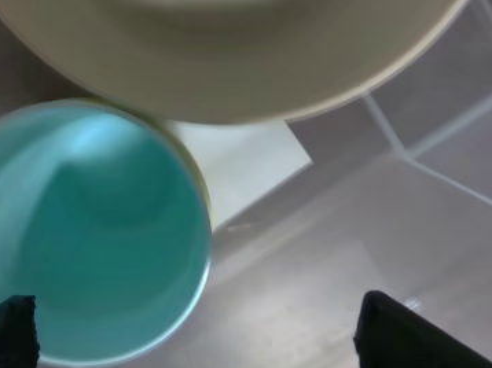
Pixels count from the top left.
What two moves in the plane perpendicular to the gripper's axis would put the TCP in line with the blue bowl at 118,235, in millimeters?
left by 30 millimeters, then down by 45 millimeters

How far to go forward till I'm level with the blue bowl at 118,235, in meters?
about 0.09 meters

